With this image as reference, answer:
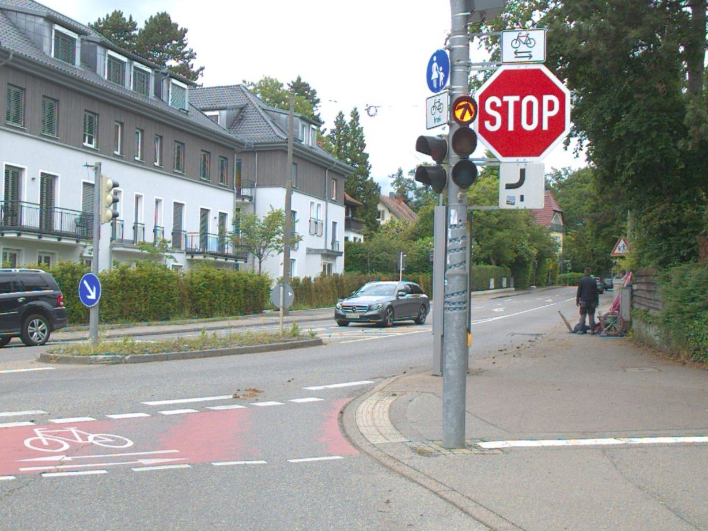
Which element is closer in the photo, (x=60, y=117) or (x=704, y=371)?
(x=704, y=371)

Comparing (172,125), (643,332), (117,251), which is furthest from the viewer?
(172,125)

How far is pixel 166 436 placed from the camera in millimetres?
9105

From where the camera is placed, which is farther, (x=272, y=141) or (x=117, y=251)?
(x=272, y=141)

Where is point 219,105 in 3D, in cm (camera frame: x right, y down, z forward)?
(-947, -1073, 6523)

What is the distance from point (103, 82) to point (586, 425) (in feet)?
118

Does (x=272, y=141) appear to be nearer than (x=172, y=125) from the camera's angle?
No

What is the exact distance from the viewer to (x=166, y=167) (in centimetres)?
4658

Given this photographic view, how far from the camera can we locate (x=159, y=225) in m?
46.2

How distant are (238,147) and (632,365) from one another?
39.7m

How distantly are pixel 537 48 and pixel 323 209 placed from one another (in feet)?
187

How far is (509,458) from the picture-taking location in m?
8.41

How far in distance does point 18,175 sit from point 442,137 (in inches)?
1194

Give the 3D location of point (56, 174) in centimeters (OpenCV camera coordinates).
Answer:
(-1235, -361, 3800)

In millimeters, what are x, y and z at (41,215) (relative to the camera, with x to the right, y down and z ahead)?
(-12653, -1947, 37080)

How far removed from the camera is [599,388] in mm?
13330

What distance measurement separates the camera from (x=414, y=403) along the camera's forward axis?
12031mm

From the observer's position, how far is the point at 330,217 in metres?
67.3

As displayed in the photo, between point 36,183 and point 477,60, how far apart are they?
1222 inches

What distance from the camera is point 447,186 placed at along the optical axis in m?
8.97

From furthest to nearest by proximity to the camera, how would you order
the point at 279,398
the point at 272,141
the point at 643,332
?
the point at 272,141, the point at 643,332, the point at 279,398

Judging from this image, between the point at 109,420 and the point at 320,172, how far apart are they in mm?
55784

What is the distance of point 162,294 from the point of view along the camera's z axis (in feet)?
111
